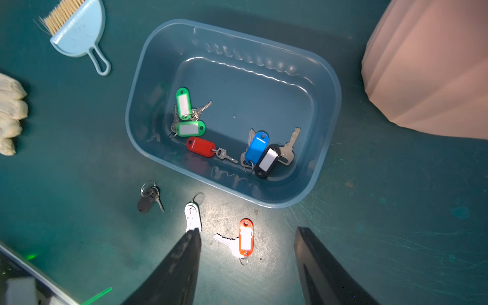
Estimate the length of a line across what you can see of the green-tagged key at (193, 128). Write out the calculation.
True size ≈ 4.7 cm
Edges: (176, 129), (205, 128)
Size in the image = sqrt((205 - 176)^2 + (129 - 128)^2) = 29 px
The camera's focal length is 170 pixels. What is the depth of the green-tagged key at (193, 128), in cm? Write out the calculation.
Distance = focal length * true size / size in the image = 170 * 4.7 / 29 = 27.6 cm
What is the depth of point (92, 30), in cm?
30.3
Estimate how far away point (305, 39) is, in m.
0.25
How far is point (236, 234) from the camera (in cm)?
26.3
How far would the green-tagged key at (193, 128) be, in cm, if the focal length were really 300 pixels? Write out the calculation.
Distance = focal length * true size / size in the image = 300 * 4.7 / 29 = 48.6 cm
